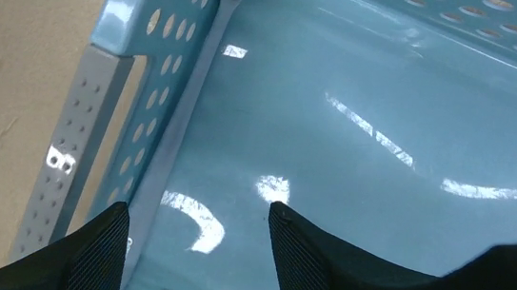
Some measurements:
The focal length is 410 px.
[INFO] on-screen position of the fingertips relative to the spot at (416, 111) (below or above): Below
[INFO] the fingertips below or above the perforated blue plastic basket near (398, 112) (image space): Below
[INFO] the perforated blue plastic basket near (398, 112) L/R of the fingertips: Right
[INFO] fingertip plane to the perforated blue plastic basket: 0.048 meters
